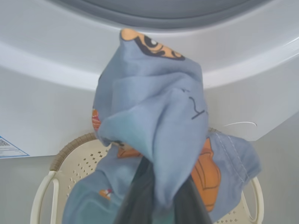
(1) How far away does the clothes at (153, 108) sit from the point where this was shot (cm)? A rough figure will do. Tell me briefly.
Solution: It's roughly 8 cm from the lens.
(2) Depth reading at the surface at (153, 69) (cm)? A rough figure will do. Tell me briefly.
Solution: Approximately 8 cm.
(3) how far past the surface at (233, 180) is the surface at (276, 67), depth-wise
Give it in cm. A rough figure will do. Tell me briefly.
Solution: Depth difference is 11 cm.
(4) distance camera the surface at (88, 154)
Give it in cm. A rough figure will do. Tell me briefly.
Solution: I'd estimate 32 cm.
(5) What's the 3D distance the clothes at (153, 108) to the surface at (88, 154) (cm)? A rough figure will do. Tell me briefly.
Solution: Best guess: 27 cm.
(6) How much distance separates the camera from the surface at (206, 5) (cm)? A rough figure will do. Tell me briefly.
Solution: Roughly 16 cm.
